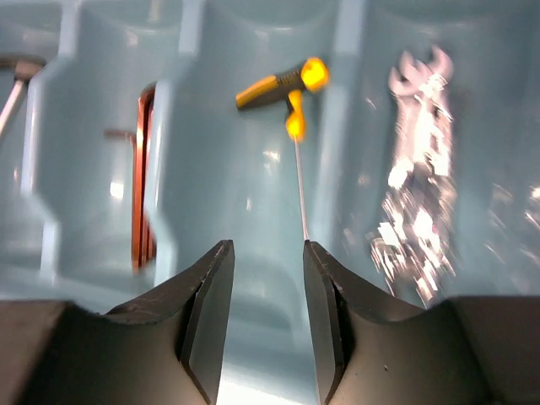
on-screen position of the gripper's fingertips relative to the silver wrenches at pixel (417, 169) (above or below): Below
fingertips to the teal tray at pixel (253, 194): 13.6 cm
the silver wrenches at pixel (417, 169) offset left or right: Right by 11.1 cm
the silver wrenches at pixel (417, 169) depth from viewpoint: 24.7 cm
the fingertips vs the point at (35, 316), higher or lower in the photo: Higher
